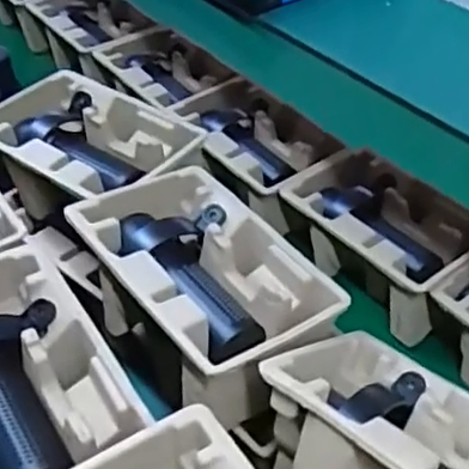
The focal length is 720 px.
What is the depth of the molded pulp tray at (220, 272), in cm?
61.4
